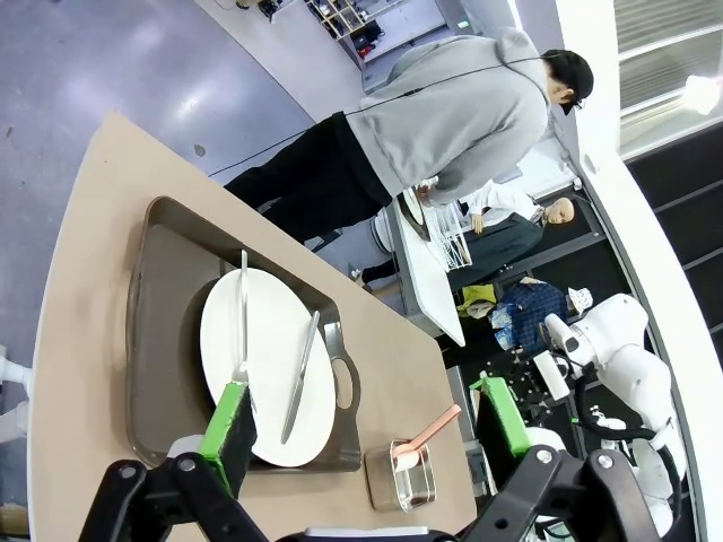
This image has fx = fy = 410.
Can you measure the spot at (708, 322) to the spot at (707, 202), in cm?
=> 130.3 cm
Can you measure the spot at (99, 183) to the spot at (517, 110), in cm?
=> 105.2 cm
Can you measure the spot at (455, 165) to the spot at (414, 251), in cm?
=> 42.5 cm
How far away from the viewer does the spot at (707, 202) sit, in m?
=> 3.200 m
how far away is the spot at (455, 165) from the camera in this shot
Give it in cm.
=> 118.7 cm
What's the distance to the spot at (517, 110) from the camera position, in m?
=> 1.035 m
